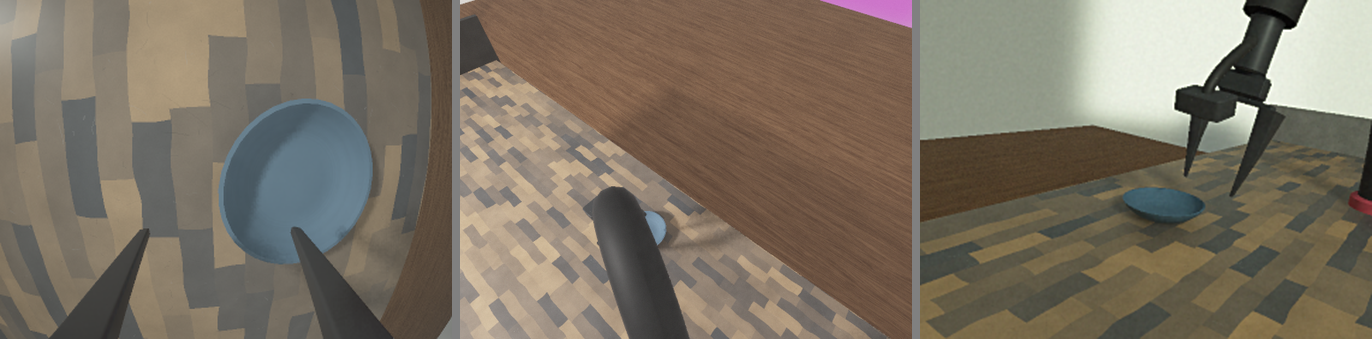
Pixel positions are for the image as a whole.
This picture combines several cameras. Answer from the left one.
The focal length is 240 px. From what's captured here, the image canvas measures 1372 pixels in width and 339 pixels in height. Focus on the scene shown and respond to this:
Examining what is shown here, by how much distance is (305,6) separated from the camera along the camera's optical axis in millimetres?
143

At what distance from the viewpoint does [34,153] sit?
0.139 m

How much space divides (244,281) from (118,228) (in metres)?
0.112

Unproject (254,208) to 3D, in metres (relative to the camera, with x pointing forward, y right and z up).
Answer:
(0.167, 0.020, -0.028)

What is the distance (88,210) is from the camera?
15.6 cm

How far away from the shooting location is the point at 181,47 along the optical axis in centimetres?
13.9

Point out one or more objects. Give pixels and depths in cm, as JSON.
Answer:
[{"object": "bowl", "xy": [294, 179], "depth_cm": 16.8}]

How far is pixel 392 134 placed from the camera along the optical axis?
0.588ft

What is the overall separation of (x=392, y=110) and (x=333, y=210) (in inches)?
4.08

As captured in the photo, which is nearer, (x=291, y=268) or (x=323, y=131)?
(x=323, y=131)

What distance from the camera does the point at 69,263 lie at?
0.164 meters

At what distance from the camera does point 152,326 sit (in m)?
0.191

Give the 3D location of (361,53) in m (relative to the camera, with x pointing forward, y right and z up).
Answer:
(0.157, 0.111, 0.091)

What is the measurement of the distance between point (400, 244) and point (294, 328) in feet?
0.496

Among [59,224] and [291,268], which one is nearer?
[59,224]

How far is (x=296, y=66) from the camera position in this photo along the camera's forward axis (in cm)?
15.3

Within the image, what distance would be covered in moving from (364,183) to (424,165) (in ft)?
0.377
